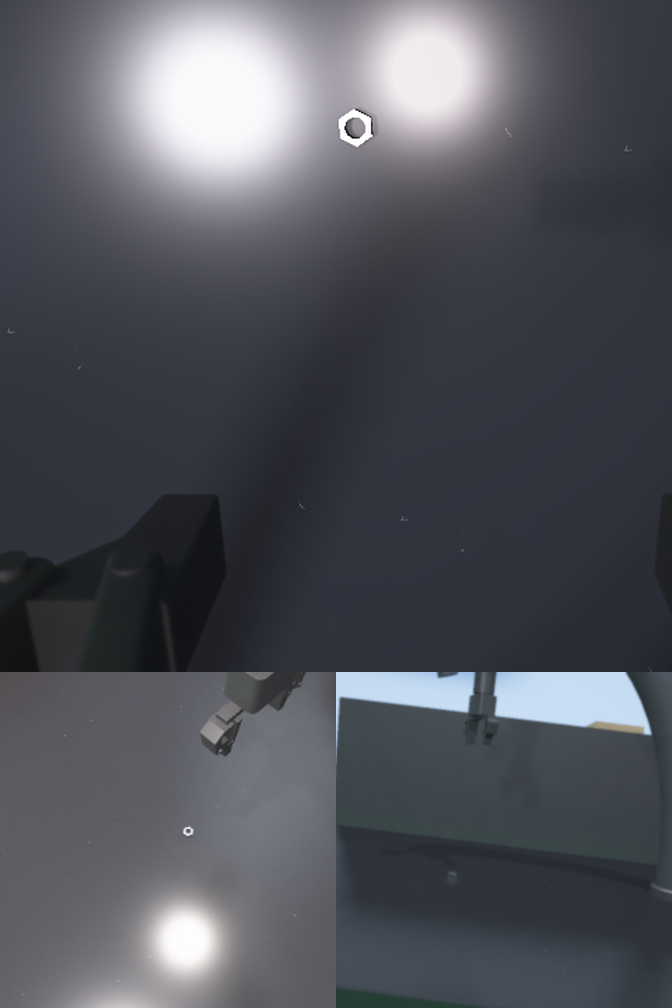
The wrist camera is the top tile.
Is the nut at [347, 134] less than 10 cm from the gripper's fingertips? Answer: nope
